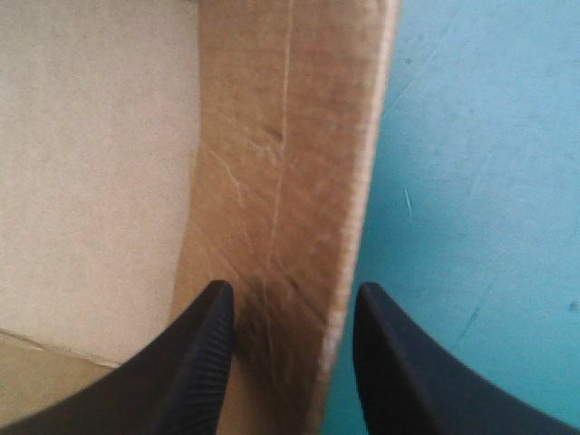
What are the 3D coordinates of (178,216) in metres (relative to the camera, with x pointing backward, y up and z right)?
(-0.185, -0.008, -0.045)

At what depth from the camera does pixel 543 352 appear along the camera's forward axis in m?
0.18

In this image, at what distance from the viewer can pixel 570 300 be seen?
0.18 metres

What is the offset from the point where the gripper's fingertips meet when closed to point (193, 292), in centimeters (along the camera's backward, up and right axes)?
(-5.1, -0.5, -3.8)

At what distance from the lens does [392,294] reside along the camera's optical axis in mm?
189

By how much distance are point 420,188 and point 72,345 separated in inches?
6.51

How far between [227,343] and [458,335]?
4.58 inches

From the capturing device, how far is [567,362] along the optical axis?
0.18m

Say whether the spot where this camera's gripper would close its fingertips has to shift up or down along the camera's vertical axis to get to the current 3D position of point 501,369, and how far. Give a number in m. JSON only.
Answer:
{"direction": "down", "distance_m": 0.039}

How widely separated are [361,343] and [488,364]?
0.10 m

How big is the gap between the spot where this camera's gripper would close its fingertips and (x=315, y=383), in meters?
0.02

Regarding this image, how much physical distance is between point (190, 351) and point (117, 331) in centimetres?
13.0

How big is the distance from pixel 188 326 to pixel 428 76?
0.438 ft

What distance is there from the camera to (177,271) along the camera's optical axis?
0.19 metres

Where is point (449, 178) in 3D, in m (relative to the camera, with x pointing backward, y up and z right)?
(-0.179, 0.007, 0.064)

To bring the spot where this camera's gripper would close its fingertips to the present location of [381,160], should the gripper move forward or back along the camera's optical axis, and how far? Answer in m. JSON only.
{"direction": "forward", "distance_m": 0.060}

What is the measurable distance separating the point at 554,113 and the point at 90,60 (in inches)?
6.94

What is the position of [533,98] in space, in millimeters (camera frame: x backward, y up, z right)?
(-170, 37, 92)

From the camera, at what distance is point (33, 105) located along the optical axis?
17.7 centimetres

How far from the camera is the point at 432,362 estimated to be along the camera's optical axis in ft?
0.27

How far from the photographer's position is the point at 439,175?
7.05 inches

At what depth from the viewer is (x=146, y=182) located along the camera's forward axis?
0.598 feet
